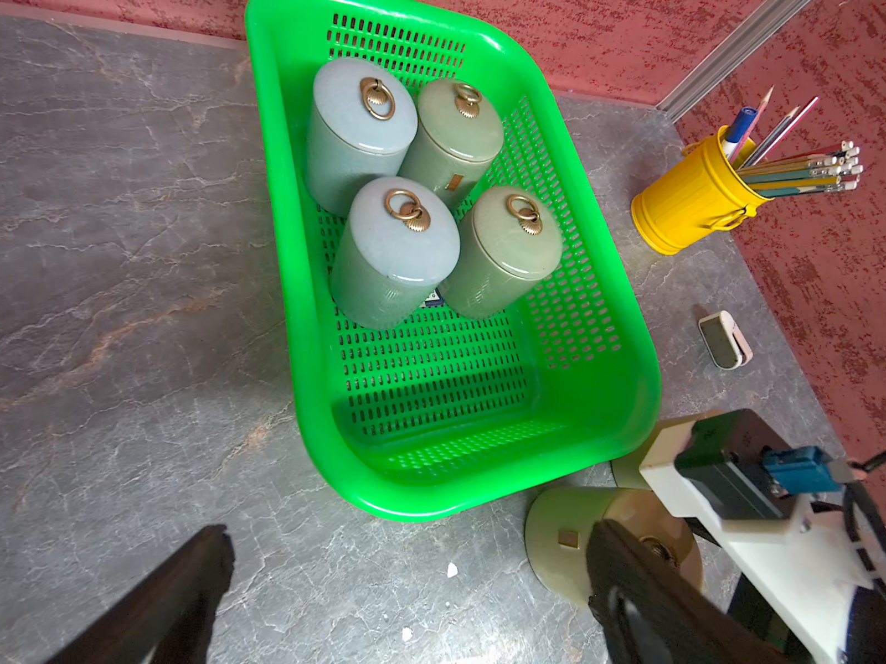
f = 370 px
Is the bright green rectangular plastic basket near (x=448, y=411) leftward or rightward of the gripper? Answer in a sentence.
From the hand's current position, the bright green rectangular plastic basket near (x=448, y=411) is to the right.
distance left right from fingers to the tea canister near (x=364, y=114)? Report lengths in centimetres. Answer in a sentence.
The left/right gap between the gripper fingers and the tea canister near (x=364, y=114) measures 3.1 centimetres left.
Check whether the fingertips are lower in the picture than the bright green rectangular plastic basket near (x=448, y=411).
Yes.
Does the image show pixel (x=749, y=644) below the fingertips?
Yes.
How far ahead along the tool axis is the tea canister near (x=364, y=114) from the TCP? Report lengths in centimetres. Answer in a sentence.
To be level with the tea canister near (x=364, y=114), the gripper must still advance 23.7 centimetres.
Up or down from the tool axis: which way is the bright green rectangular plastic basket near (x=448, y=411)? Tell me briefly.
Move the gripper down.
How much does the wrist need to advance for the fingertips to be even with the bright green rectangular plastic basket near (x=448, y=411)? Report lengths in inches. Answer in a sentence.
Along where the gripper points, the separation between its tips and the bright green rectangular plastic basket near (x=448, y=411) is 7.4 inches.
